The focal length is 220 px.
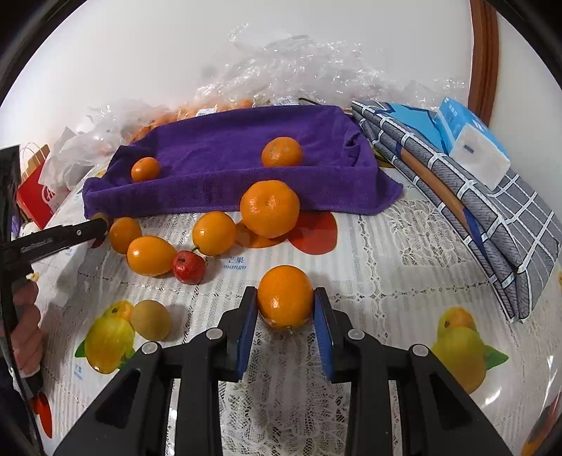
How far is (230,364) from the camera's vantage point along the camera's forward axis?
0.062 m

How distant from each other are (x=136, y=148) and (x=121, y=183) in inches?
2.88

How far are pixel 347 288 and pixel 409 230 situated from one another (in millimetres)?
80

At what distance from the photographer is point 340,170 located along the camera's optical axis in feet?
0.526

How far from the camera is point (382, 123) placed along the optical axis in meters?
0.214

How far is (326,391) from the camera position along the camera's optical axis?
3.64 inches

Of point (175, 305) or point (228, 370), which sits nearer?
point (228, 370)

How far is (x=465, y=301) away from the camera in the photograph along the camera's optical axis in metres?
0.114

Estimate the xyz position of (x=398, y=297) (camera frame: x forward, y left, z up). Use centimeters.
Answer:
(12.6, -7.5, -3.9)

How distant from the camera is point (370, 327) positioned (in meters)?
0.115

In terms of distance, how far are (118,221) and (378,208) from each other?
0.766 feet

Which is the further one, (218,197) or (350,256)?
(218,197)

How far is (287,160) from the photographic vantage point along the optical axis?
7.70 inches

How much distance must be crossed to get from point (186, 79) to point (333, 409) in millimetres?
601

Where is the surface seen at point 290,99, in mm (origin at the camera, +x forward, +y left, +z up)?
(324, -9, 245)

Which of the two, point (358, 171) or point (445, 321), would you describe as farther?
point (358, 171)

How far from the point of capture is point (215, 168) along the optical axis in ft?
0.781

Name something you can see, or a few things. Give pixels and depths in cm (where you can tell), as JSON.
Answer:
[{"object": "big orange", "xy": [269, 208], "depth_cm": 14.3}, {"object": "blue-and-white tissue pack", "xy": [474, 147]}, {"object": "lace-patterned cloth", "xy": [386, 246]}, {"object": "small red fruit", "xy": [189, 267], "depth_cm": 13.4}]
